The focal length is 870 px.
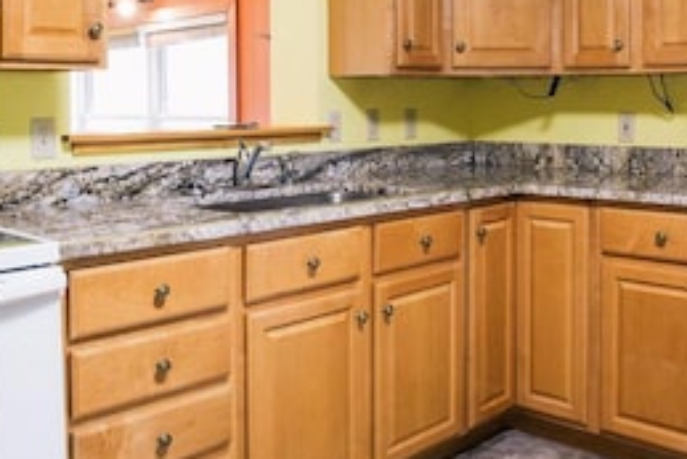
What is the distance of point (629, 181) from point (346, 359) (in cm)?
131

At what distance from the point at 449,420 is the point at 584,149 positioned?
1.21 m

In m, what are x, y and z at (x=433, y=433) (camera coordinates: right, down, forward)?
(0.28, 0.62, 2.83)

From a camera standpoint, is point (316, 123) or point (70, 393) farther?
point (316, 123)

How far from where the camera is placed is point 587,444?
3.05 metres

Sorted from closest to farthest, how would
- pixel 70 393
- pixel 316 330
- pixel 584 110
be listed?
pixel 70 393 → pixel 316 330 → pixel 584 110

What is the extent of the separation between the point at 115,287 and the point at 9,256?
1.08 feet

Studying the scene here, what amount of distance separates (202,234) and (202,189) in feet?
2.09

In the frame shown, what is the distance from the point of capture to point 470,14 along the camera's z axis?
306cm

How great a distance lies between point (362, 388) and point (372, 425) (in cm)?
13

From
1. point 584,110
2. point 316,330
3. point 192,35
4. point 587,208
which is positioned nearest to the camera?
point 316,330

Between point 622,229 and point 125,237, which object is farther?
point 622,229

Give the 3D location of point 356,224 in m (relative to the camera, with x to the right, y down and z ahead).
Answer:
(0.04, -0.02, 2.47)

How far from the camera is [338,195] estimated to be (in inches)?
112

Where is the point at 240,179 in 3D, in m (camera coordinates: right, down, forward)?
(-0.33, -0.17, 2.78)

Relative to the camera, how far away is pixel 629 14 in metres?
2.92

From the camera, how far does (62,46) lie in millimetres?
2030

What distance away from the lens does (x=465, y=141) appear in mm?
3633

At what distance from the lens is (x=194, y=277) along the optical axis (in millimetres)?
2082

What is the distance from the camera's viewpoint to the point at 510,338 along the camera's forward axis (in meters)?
3.10

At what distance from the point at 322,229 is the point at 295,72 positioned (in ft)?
3.06

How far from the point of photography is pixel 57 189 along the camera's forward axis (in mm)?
2338

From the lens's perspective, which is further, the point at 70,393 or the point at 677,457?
the point at 677,457
